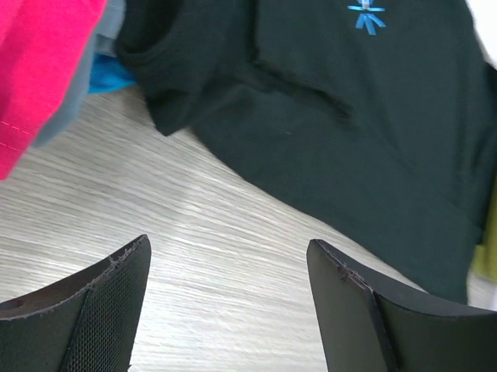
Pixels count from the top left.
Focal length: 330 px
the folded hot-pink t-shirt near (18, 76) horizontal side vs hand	Left.
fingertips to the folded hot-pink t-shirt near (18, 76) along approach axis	1.2 centimeters.
